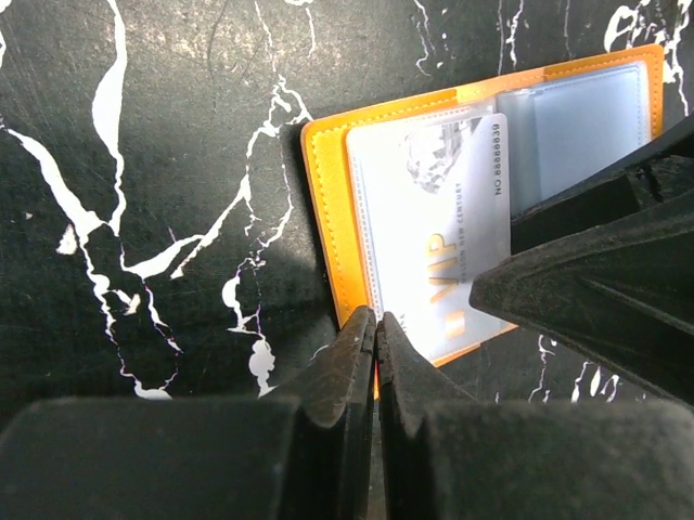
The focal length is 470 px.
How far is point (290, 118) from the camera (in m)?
0.140
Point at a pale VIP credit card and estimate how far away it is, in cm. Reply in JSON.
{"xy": [429, 163], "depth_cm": 15.6}
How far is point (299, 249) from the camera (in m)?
0.152
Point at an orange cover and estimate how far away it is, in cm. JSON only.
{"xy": [324, 132], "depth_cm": 14.1}
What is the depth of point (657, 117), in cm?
21.2
